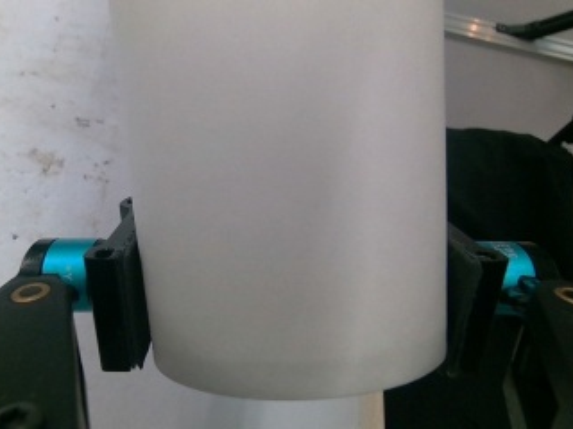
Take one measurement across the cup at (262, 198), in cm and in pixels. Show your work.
Physical size ≈ 6.1 cm
Edges: (134, 201), (444, 196)
Size in pixels = sqrt((444 - 134)^2 + (201 - 196)^2) = 310 px
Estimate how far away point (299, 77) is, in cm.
6.3
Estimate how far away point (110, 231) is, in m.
0.201
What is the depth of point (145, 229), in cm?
7.8
